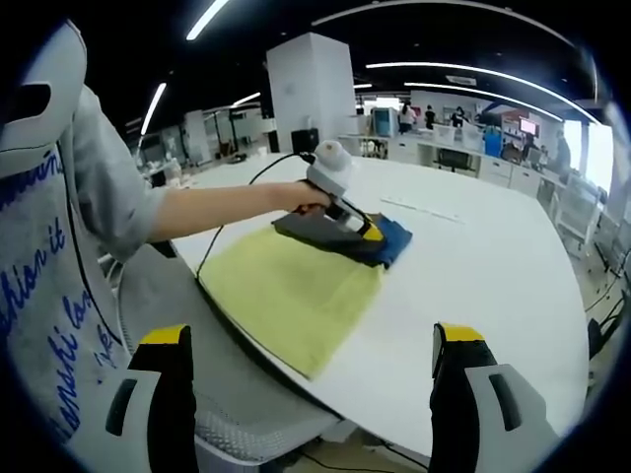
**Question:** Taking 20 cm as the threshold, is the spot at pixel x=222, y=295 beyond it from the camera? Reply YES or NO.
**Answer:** YES

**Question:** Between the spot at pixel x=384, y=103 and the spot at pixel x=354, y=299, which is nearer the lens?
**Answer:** the spot at pixel x=354, y=299

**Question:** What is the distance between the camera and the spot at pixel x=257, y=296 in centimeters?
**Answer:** about 36.2 cm

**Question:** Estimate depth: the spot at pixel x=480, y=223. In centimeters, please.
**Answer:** about 47.8 cm

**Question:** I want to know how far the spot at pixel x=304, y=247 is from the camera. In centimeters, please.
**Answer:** about 47.9 cm

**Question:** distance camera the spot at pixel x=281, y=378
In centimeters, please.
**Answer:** about 23.2 cm

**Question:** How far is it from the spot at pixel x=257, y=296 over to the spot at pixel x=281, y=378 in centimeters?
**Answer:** about 16.5 cm

